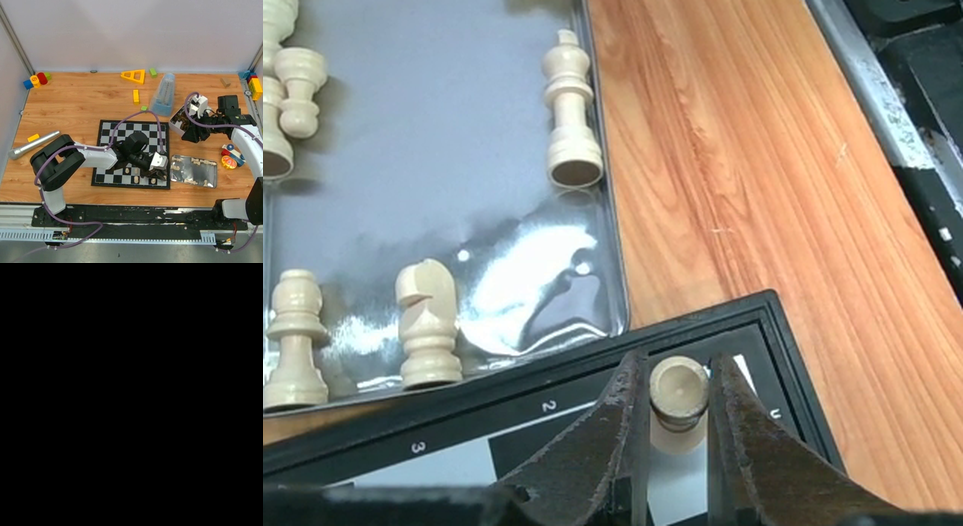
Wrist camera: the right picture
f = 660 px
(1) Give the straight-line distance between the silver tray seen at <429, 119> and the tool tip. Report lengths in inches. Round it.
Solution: 6
